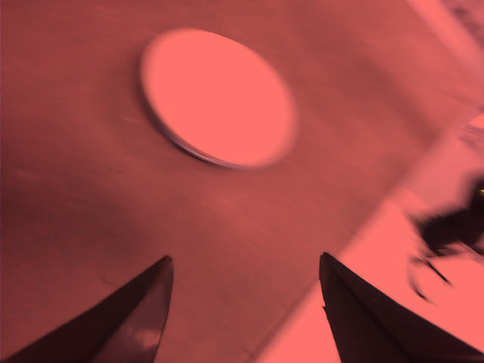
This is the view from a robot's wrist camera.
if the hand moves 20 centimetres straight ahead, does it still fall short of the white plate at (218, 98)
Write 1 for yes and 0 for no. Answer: 1
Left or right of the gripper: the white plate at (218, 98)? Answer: left
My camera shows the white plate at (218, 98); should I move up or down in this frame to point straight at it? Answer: up
